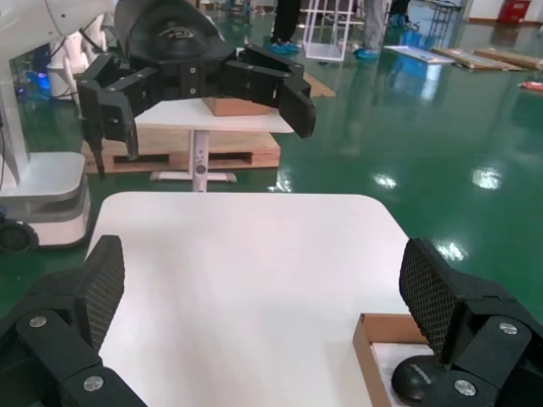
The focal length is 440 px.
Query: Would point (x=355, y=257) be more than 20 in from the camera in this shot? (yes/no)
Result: Yes.
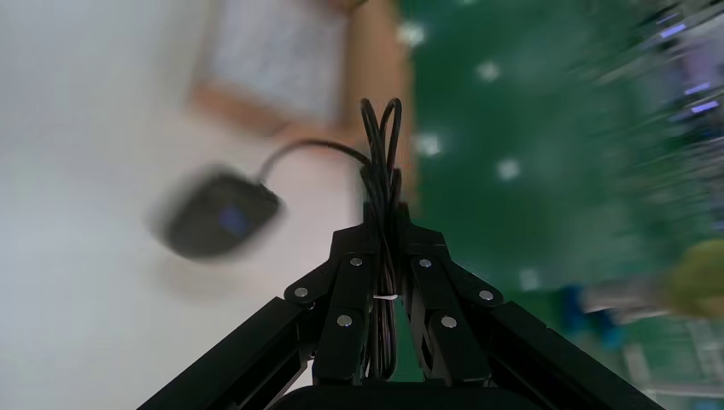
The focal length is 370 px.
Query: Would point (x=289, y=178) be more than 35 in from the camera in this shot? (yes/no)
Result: No.
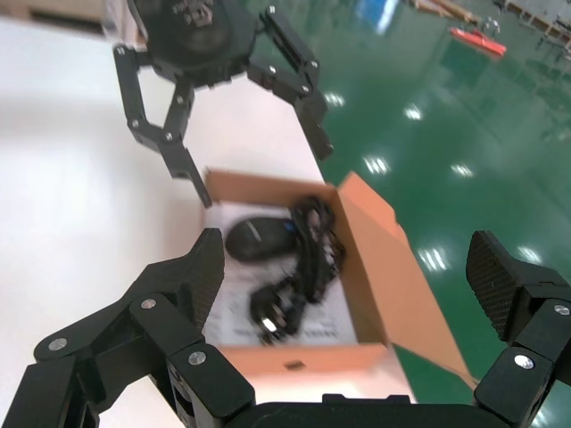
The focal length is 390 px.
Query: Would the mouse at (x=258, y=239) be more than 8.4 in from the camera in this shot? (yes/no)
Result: Yes.
